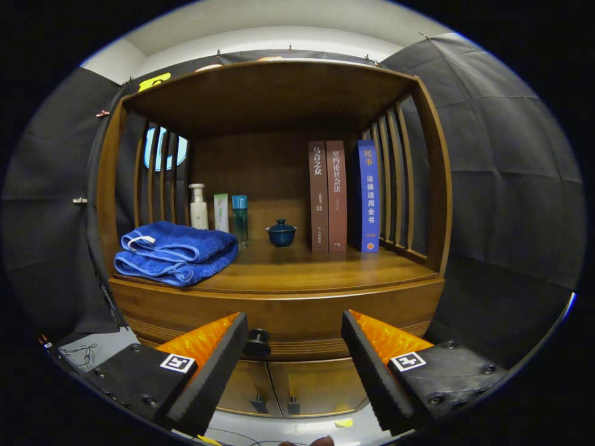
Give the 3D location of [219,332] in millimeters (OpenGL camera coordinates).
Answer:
(-50, -80, -105)

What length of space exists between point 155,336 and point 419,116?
24.23 inches

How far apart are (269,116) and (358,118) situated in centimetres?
22.4

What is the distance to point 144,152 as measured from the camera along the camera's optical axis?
315mm

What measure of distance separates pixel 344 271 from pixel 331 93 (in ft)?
1.25

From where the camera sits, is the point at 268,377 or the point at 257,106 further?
the point at 257,106

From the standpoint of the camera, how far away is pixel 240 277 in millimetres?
277

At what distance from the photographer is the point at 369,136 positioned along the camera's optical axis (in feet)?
1.74

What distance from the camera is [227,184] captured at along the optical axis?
0.56 m

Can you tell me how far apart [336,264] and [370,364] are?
0.27 m

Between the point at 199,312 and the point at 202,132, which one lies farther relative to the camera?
the point at 202,132

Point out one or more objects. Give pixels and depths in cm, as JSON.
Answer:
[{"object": "white pump bottle", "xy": [198, 207], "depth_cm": 45.5}, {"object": "wooden cabinet", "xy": [276, 310], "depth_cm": 22.2}, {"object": "small dark lidded cup", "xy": [282, 233], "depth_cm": 45.6}, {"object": "teal-capped bottle", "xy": [240, 218], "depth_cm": 46.6}, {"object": "bench", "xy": [328, 267], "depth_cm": 31.7}, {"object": "folded blue towel", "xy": [176, 253], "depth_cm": 25.3}]

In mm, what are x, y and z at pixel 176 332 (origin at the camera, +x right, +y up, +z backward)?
(-186, -190, -224)

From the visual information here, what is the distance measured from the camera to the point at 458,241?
615 mm

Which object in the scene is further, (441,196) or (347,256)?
(347,256)

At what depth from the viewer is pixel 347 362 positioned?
23.1 cm

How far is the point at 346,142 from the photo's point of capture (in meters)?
0.56

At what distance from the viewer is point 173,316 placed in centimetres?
22.0
